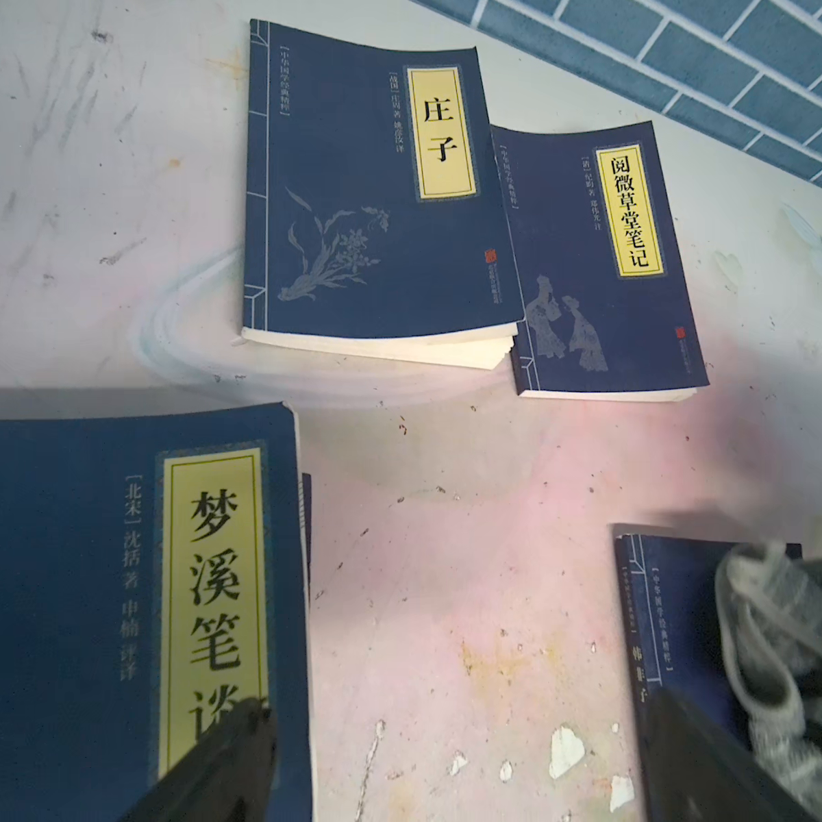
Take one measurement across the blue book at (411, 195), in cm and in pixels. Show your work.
Physical size: about 12.6 cm
Edges: (247, 190), (501, 198)
Apparent size = sqrt((501 - 247)^2 + (198 - 190)^2) = 254 px
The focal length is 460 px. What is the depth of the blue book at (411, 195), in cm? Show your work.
Depth = focal length * physical size / apparent size = 460 * 12.6 / 254 = 22.8 cm
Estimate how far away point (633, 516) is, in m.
0.268
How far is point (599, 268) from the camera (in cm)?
30.0
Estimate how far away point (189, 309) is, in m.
0.202
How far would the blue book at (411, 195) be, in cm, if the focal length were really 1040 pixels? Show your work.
Depth = focal length * physical size / apparent size = 1040 * 12.6 / 254 = 51.6 cm
